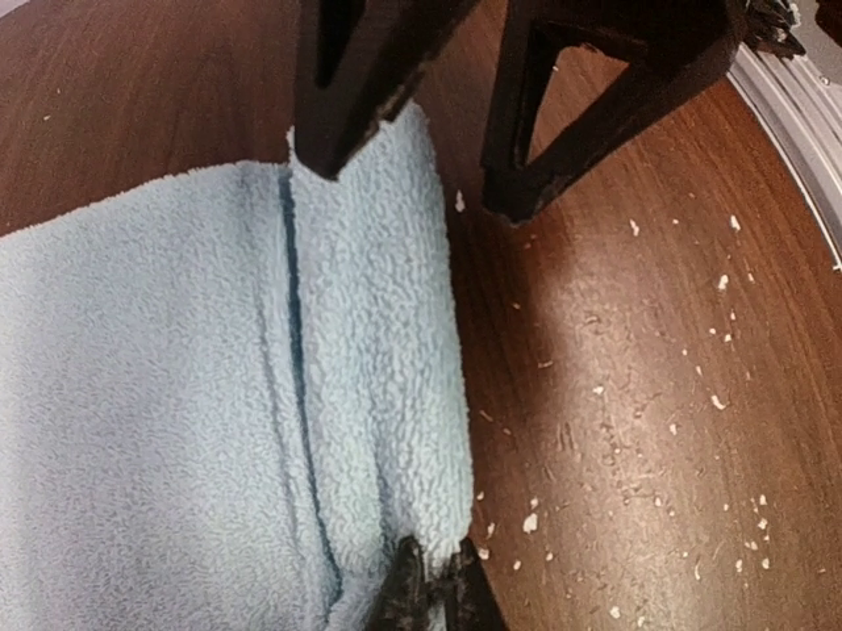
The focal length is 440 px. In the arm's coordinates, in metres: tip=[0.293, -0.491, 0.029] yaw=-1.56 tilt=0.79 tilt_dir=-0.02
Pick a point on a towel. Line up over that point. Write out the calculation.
Towel: at (234, 413)
Where the gripper would land: (434, 548)
Offset right in the image ≈ -0.053 m
Offset up in the image ≈ 0.034 m
Image right, in the arm's axes = (cos(yaw), sin(yaw)) = (cos(-1.56), sin(-1.56)) = (0.011, -1.000)
Image up, in the arm's axes = (-sin(yaw), cos(yaw)) = (1.000, 0.011)
Move = offset right × image right + offset up × image up = -0.053 × (0.011, -1.000) + 0.034 × (1.000, 0.011) = (0.033, 0.053) m
Goal = tip + move = (0.293, -0.491) + (0.033, 0.053) = (0.326, -0.438) m
Length of the move = √(0.033² + 0.053²) = 0.062 m
Lined up already (within 0.02 m)? 0.062 ≥ 0.02, so no
